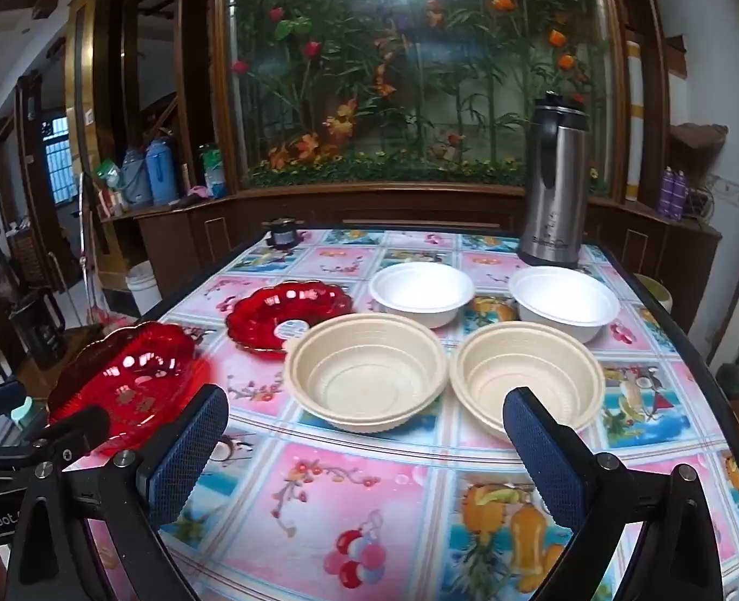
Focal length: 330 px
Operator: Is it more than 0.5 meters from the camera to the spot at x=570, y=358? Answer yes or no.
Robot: no
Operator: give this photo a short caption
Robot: open gripper over a table of bowls and red dishes
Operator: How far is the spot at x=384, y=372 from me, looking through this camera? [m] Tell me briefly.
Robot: Around 0.336 meters.
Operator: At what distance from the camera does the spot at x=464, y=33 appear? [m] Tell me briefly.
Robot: Depth: 0.950 meters.
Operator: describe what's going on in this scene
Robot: a gripper with two dark padded fingers is reaching over a table with a colorful patterned cover, where some red dishes and white and beige bowls are set out. a tall metal flask stands toward the back. behind it all is a wood-framed panel showing plants and flowers.
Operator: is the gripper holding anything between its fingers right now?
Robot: no, the gripper's fingers are open and empty.
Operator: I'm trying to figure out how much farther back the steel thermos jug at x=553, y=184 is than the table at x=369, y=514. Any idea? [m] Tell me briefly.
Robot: Close to 0.237 meters.
